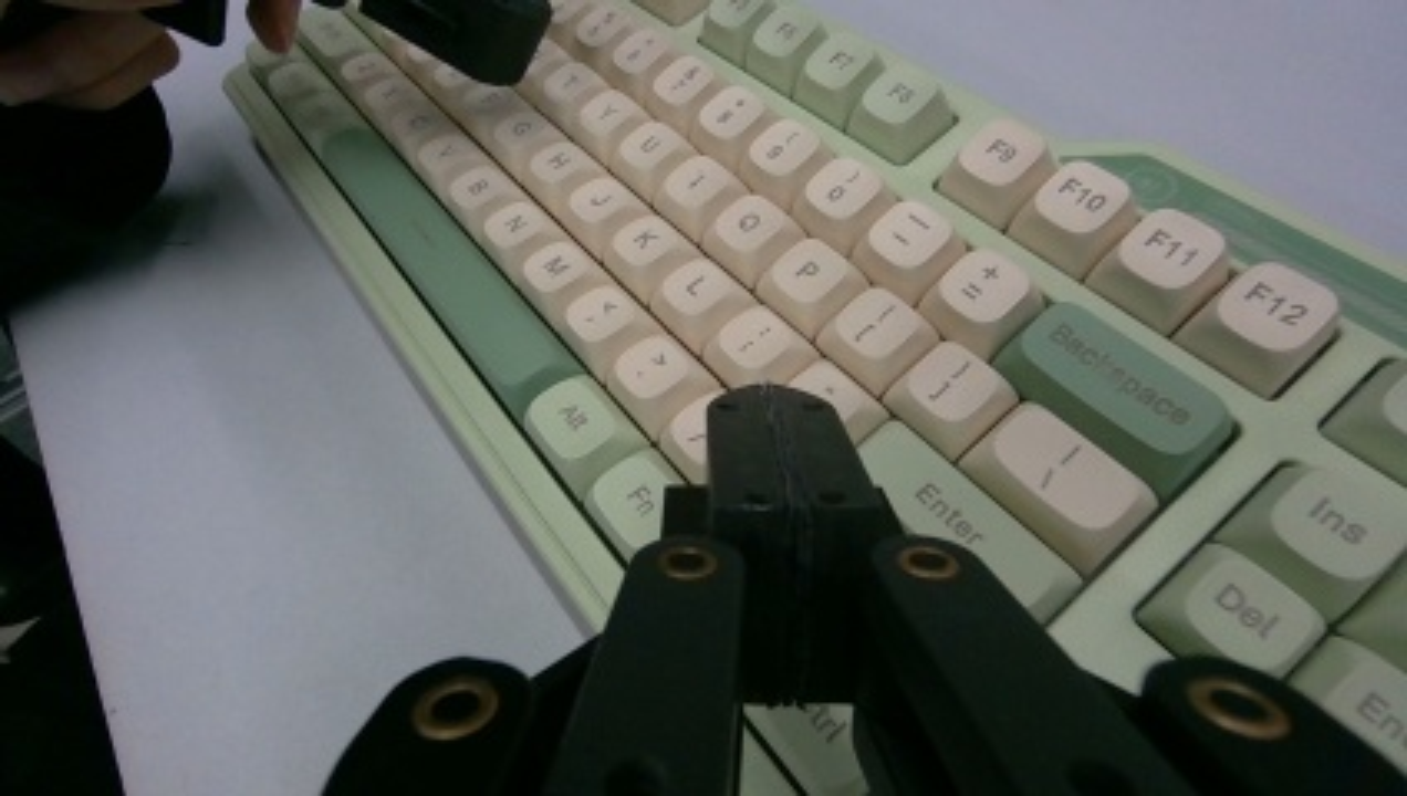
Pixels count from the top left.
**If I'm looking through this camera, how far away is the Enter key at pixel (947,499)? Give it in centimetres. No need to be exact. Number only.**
12

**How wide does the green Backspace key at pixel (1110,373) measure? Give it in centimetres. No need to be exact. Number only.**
2

